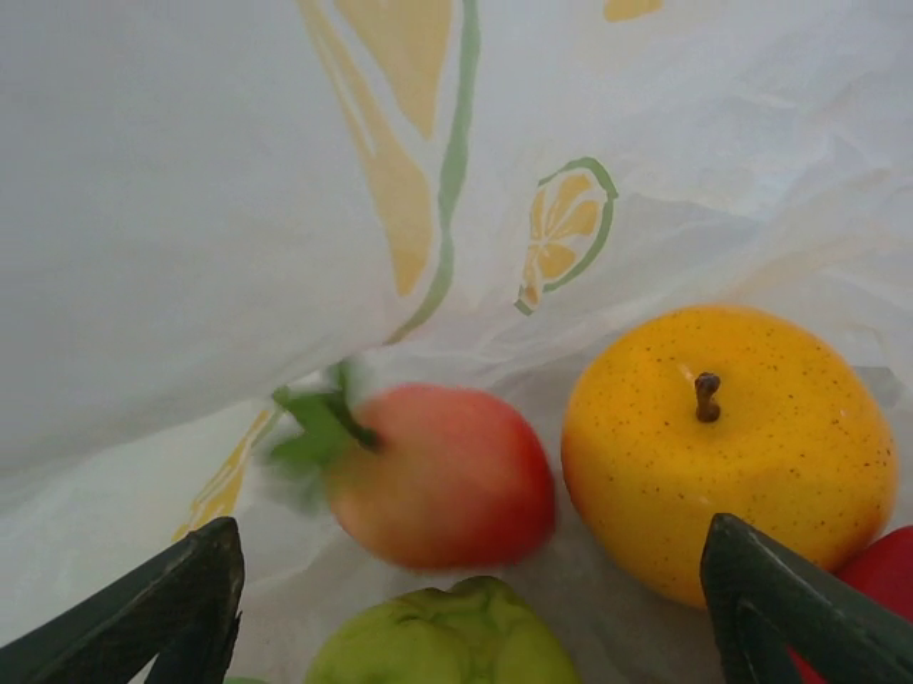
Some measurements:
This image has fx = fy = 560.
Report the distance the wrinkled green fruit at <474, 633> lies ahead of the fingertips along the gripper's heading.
0.8 in

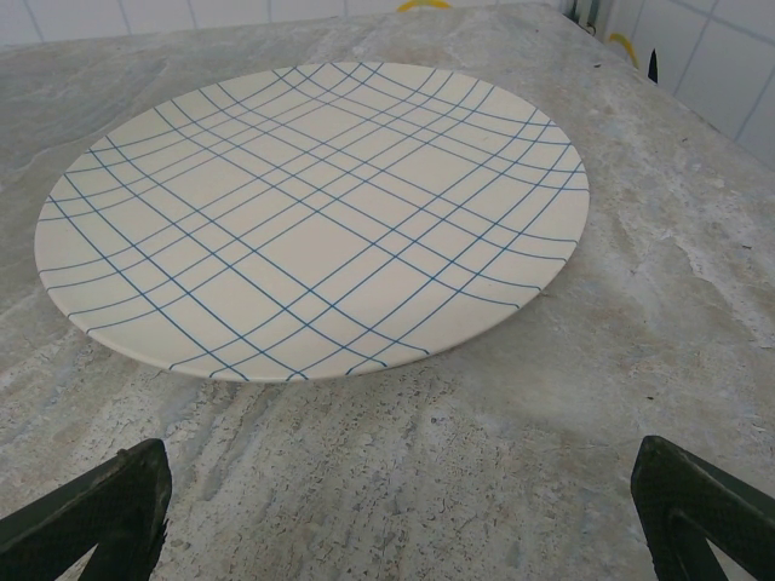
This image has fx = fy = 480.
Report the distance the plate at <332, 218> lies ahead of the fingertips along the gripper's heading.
5.4 in

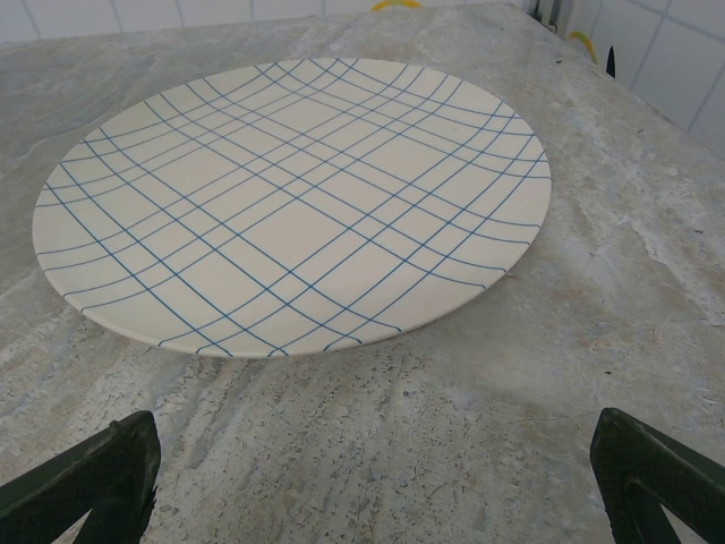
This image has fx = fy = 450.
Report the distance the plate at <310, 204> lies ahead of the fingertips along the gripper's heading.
5.4 in

